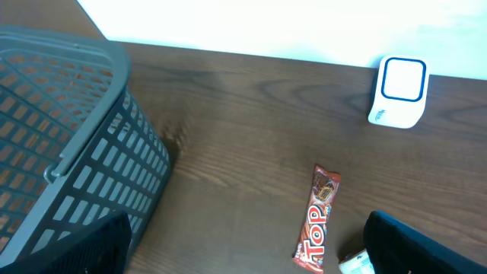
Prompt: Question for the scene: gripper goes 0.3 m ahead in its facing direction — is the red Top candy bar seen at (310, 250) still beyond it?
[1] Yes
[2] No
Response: 2

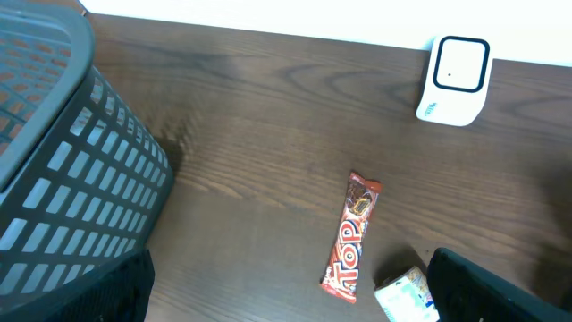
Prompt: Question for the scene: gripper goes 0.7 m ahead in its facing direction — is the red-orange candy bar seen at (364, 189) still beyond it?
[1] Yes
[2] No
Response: 2

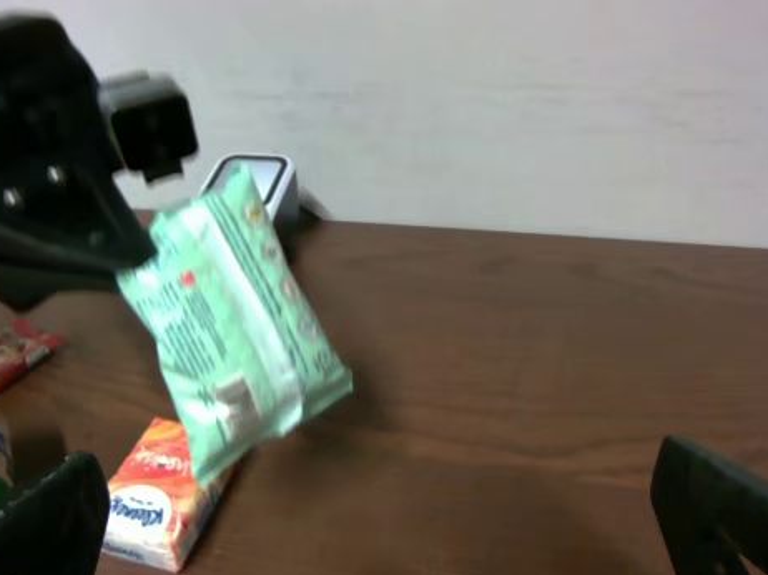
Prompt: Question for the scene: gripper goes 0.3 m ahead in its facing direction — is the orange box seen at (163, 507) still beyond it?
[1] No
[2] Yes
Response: 1

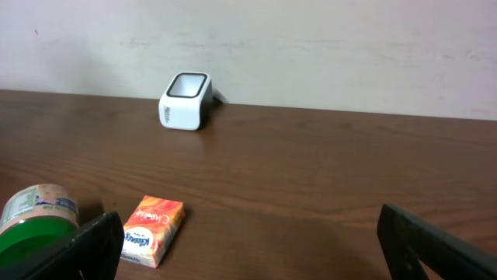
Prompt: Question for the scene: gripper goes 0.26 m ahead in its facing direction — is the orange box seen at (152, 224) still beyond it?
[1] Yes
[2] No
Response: 2

